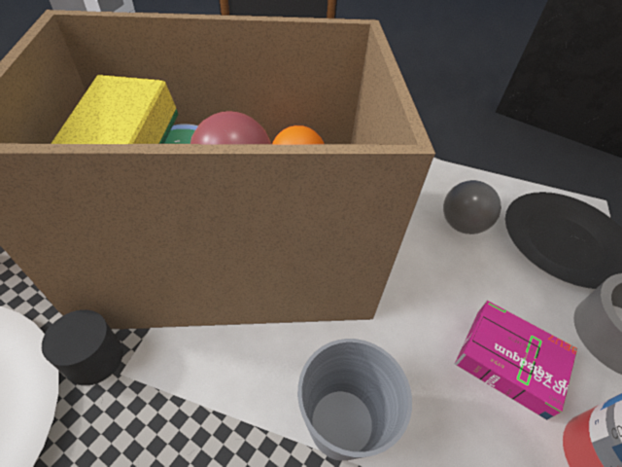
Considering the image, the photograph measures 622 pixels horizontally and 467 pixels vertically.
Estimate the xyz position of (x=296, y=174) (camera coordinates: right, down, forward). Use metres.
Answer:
(-0.009, -0.038, 0.253)

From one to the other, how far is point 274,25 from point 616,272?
46.8 cm

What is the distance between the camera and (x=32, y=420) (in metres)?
0.33

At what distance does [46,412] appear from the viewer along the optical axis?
1.077 feet

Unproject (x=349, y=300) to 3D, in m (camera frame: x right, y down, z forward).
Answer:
(0.037, 0.064, 0.381)

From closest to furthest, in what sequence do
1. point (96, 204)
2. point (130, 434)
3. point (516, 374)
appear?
point (96, 204) < point (130, 434) < point (516, 374)

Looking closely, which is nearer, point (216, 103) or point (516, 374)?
point (516, 374)

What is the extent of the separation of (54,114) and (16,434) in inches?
10.56

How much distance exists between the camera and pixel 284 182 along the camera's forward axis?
25.7cm

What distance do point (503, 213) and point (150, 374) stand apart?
1.536 ft

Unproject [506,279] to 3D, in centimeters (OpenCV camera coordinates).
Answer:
(22.9, 5.4, 45.9)

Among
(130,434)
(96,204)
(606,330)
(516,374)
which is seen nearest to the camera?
(96,204)

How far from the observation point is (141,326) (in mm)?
392

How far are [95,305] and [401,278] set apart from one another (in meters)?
0.32

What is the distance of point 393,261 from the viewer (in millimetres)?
335

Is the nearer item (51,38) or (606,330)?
(51,38)

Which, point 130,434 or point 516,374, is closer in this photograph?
point 130,434

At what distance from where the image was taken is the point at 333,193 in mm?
268

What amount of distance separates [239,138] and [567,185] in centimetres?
196.3

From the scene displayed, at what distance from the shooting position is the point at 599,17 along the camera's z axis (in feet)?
5.51

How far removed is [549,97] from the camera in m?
1.98

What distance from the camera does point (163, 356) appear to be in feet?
1.24

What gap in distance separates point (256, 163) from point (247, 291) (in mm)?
149
